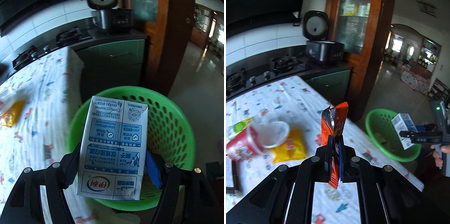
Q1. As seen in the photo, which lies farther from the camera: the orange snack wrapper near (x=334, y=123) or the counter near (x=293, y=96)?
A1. counter

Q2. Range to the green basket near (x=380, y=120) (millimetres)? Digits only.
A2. 485

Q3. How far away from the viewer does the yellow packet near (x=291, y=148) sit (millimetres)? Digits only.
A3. 231

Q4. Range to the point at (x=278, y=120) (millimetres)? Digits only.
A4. 314

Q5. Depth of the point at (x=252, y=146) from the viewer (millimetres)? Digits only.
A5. 167

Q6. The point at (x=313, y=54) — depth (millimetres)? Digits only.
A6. 724

